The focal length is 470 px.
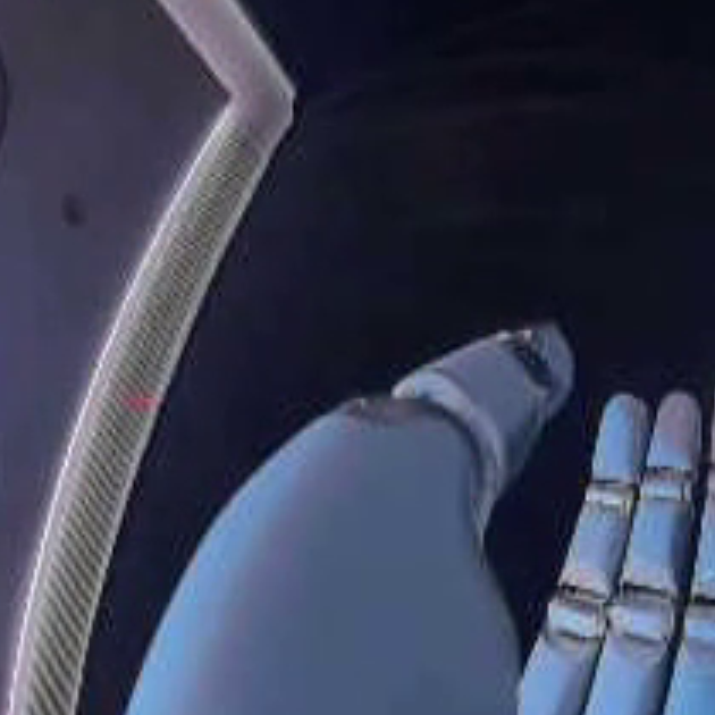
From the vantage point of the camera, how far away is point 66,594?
3.925ft

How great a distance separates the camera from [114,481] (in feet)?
4.283

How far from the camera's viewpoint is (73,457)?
1274 mm

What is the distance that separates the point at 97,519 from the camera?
4.172ft

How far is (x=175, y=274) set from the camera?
56.71 inches
